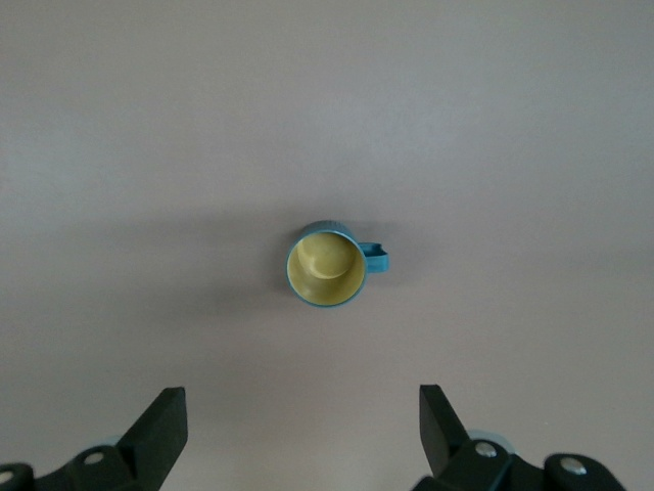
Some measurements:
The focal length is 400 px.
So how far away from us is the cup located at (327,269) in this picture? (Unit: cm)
Approximately 49.9 centimeters
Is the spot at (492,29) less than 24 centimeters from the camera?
No
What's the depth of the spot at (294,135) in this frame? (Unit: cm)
Approximately 46.9 centimeters
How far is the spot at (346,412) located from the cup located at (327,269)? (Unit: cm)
Approximately 20.4 centimeters
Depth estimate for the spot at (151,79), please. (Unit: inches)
Approximately 18.0 inches
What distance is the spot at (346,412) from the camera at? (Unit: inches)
Approximately 21.2 inches
